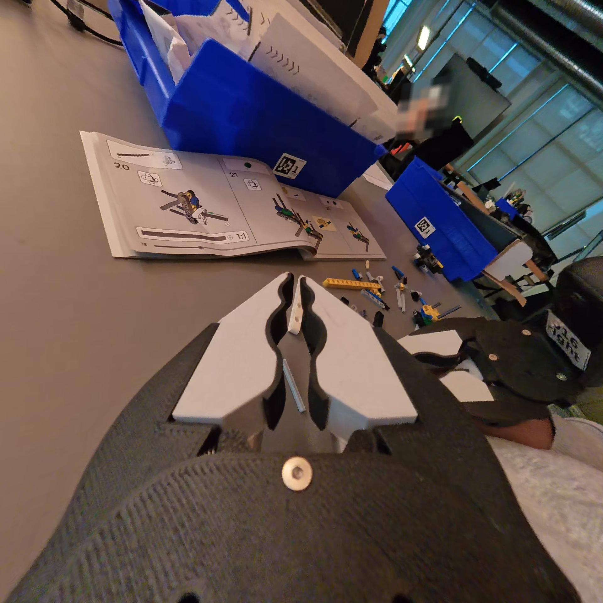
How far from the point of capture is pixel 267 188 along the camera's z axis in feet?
0.897

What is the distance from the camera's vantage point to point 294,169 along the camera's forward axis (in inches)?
13.06

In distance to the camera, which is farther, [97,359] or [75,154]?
[75,154]

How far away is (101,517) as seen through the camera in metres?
0.047

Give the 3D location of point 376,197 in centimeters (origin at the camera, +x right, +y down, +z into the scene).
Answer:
(17.4, -24.3, 59.1)

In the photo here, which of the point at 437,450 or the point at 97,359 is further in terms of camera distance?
the point at 97,359

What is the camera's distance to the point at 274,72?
0.223 m

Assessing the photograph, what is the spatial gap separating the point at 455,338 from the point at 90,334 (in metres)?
0.263

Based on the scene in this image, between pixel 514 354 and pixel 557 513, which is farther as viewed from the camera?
pixel 514 354

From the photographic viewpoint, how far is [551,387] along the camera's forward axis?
0.182 m

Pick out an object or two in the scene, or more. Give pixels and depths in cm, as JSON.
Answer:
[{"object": "open instruction booklet", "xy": [182, 202], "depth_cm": 21.8}, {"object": "grey table", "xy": [58, 228], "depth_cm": 15.3}]

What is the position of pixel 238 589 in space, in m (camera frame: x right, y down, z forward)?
(-0.009, 0.043, 0.037)

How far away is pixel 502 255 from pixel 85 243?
0.668 metres

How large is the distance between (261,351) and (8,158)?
0.699 feet

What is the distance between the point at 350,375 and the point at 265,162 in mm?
300

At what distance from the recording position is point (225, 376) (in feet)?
0.246

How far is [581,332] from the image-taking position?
16.4cm

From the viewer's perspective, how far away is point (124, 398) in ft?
0.421
